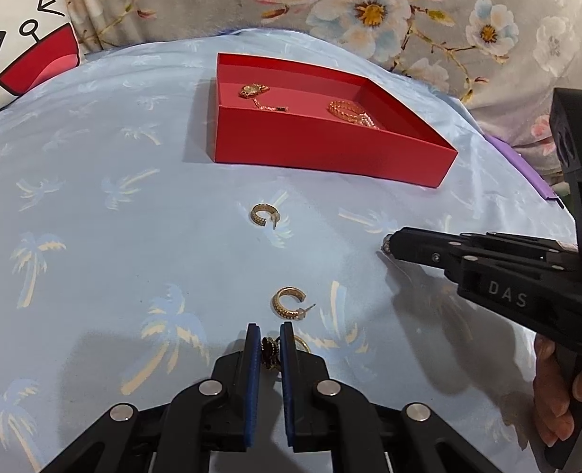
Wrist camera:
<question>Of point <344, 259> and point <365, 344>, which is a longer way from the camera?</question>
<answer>point <344, 259></answer>
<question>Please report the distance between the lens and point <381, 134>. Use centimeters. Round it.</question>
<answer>23</answer>
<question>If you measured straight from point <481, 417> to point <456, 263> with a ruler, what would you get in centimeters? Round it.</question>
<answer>10</answer>
